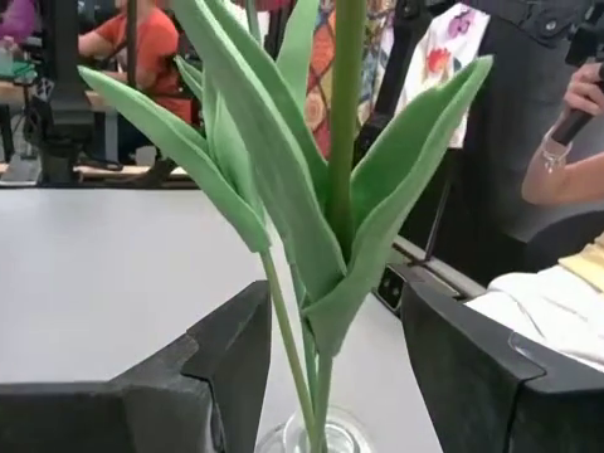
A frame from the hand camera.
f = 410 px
Query: Say which is nearer to the lens: the point at column 361, row 251 or the point at column 419, row 66.
a) the point at column 361, row 251
b) the point at column 419, row 66
Result: a) the point at column 361, row 251
Query: depth of the point at column 527, row 122
a) 103.7 centimeters
b) 207.0 centimeters
c) 413.1 centimeters
Result: b) 207.0 centimeters
Query: how far away is the point at column 437, row 345 from the camera in this shot
a) 8.4 centimeters
b) 4.2 centimeters
c) 2.1 centimeters
Result: a) 8.4 centimeters
Query: Camera distance of the point at column 71, row 413?
a) 3.5 centimeters
b) 2.2 centimeters
Result: a) 3.5 centimeters
Query: Quick one: depth of the point at column 132, row 404?
a) 3.7 centimeters
b) 2.3 centimeters
Result: a) 3.7 centimeters
Query: is the point at column 534, row 223 closer than 100 centimeters to the camera
a) Yes
b) No
Result: b) No
Query: how far away is the point at column 534, row 223 from the point at column 527, row 122
a) 17.1 centimeters
b) 29.8 centimeters
c) 51.8 centimeters
d) 9.8 centimeters
Result: c) 51.8 centimeters
